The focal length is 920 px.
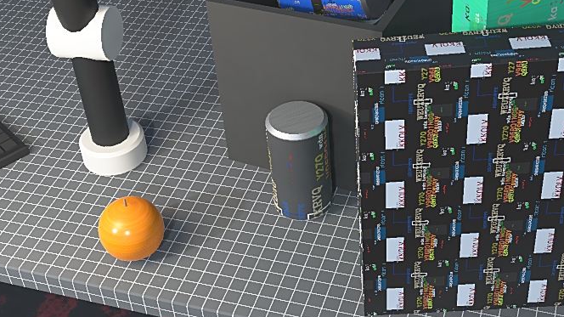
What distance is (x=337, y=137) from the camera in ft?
3.310

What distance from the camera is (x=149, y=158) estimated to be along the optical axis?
1125 mm

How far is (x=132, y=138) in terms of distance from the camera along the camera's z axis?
1101 mm

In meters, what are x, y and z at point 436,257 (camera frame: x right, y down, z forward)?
(0.142, 0.092, 0.856)

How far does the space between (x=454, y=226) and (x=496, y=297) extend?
0.353 feet

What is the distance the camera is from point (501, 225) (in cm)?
83.1

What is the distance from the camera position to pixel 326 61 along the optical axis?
0.950 meters

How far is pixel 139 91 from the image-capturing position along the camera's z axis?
4.068 ft

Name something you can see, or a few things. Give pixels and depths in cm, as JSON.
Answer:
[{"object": "box", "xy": [472, 165], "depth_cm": 78.6}, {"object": "can", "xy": [300, 160], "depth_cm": 95.8}]

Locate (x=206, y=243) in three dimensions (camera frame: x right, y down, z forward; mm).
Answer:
(-82, 93, 1003)

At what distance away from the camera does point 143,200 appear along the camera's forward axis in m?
0.973

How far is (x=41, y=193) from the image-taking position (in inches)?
42.91

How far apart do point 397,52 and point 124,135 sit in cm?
45.6
